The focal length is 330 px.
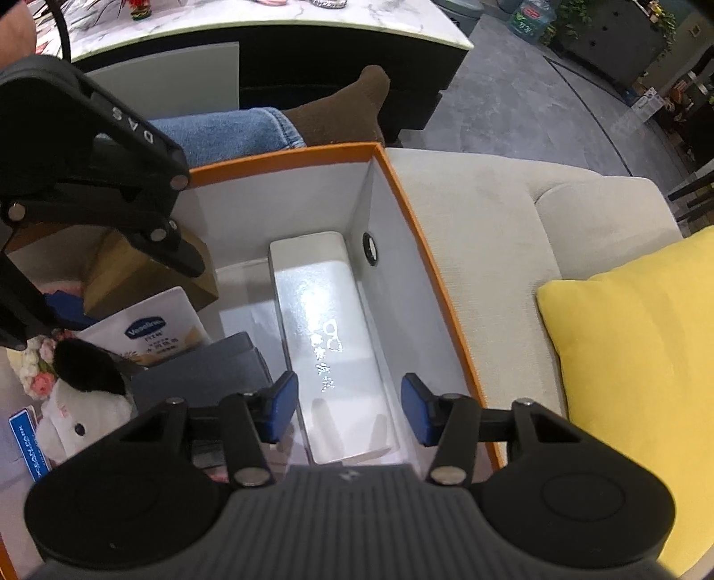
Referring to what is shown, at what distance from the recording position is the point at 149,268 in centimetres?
18.2

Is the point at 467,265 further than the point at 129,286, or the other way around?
the point at 467,265

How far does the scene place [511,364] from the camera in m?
0.30

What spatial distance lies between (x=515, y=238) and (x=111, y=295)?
1.309ft

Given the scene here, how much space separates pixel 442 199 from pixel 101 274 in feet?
1.11

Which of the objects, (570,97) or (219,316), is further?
(570,97)

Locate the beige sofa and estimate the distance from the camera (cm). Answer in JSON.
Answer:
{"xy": [491, 201], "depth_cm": 37.3}

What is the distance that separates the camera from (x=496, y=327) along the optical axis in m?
0.31

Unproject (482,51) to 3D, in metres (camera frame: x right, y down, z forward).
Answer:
(0.671, -1.441, 1.359)

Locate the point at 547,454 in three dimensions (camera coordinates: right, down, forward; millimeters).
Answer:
(42, 32, 62)

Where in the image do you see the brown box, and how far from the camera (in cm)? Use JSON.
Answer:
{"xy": [134, 272], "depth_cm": 17.7}

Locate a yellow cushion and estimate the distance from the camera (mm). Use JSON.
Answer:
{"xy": [634, 384], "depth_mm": 221}

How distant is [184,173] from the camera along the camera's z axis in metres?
0.15

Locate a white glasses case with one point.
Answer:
[326, 330]

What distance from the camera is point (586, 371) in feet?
0.87

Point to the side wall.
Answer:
[424,250]

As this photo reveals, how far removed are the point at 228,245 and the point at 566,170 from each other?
1.727ft

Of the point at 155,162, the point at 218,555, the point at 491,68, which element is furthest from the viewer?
the point at 491,68

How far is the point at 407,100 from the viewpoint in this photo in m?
0.66

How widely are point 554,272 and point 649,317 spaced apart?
143 millimetres

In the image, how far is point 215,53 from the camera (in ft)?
1.35

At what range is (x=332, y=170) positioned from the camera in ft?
0.66
